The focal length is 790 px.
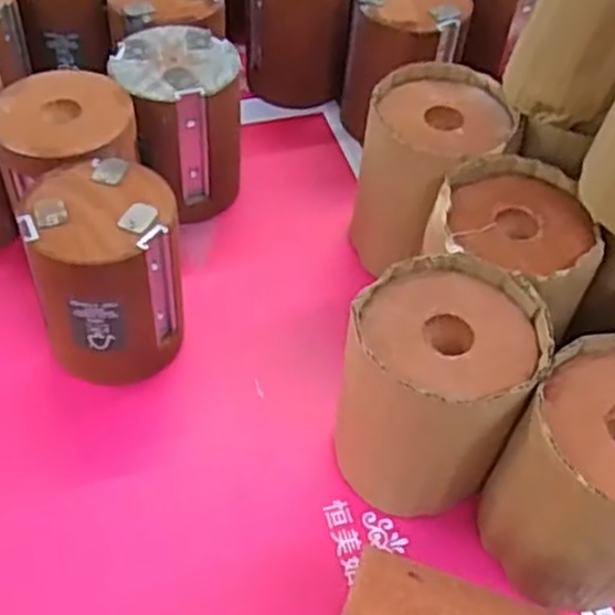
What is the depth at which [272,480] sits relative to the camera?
421 mm

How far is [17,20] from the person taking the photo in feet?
1.72

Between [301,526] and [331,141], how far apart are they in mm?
301

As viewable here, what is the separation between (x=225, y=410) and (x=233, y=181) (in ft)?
0.56

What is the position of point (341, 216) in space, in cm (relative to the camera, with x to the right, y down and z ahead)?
(2.3, -6.2, 54.5)

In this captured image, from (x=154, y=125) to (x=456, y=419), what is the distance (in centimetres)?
26.1

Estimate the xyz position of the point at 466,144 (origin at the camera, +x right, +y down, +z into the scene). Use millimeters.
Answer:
(87, -89, 438)

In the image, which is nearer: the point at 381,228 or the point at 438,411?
the point at 438,411

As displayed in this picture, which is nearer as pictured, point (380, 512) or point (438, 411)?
point (438, 411)

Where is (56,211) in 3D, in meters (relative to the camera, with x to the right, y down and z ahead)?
(-0.124, -0.048, 0.388)

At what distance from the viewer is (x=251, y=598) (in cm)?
38.4

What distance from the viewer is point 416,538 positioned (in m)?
0.40

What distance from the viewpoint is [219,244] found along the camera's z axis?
0.52 meters

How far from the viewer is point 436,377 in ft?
1.12

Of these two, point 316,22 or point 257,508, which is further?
point 316,22

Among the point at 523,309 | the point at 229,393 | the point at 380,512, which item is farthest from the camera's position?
the point at 229,393

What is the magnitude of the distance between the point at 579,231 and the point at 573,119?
0.07 meters

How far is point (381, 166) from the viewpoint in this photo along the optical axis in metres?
0.45

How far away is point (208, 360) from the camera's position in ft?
1.52

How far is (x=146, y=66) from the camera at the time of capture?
1.545ft

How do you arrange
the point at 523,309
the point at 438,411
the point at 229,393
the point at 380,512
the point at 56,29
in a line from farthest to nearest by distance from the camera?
the point at 56,29 > the point at 229,393 > the point at 380,512 > the point at 523,309 > the point at 438,411

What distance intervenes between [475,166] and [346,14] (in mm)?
204

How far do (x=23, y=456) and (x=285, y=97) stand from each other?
1.063 ft
